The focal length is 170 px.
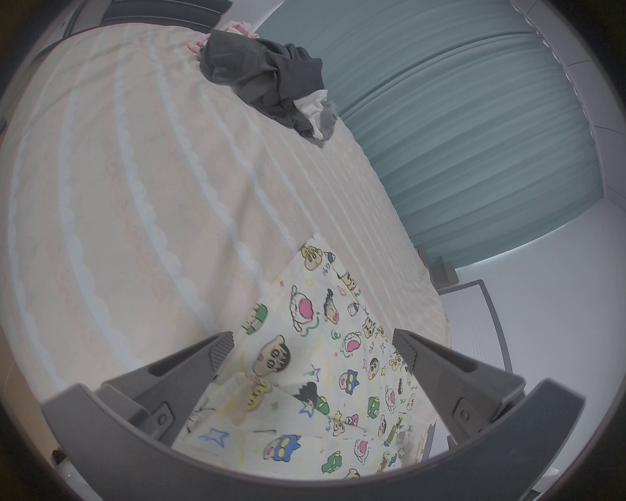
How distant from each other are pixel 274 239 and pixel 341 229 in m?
0.197

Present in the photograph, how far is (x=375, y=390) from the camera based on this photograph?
27.7cm

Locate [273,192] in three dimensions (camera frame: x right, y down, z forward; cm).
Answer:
(-6.3, -9.3, 26.1)

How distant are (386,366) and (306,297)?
29.4 cm

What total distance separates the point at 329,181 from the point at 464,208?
55.41 inches

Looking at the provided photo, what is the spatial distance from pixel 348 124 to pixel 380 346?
154.9cm

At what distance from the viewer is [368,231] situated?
20.51 inches

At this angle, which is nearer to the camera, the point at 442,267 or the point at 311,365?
the point at 311,365

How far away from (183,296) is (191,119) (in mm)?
251

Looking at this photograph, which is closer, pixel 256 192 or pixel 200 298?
pixel 200 298

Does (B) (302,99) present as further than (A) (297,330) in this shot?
Yes

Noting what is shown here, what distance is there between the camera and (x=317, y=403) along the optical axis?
176 mm

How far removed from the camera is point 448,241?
4.387 feet

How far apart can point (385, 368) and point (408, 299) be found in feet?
1.249

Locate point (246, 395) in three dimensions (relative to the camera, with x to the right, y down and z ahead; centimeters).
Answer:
(-5.1, 11.3, 10.2)

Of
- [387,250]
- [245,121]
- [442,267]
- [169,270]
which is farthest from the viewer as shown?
[442,267]

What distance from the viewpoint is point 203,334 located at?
127 millimetres

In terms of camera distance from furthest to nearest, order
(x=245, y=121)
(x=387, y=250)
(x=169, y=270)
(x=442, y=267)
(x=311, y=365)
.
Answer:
1. (x=442, y=267)
2. (x=387, y=250)
3. (x=245, y=121)
4. (x=311, y=365)
5. (x=169, y=270)

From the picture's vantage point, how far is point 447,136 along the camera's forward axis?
91.0 centimetres

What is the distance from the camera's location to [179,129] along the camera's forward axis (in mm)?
162

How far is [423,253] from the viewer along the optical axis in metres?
1.442

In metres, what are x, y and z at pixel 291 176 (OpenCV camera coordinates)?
(-0.041, -0.145, 0.314)

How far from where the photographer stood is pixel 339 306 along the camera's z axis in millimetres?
281
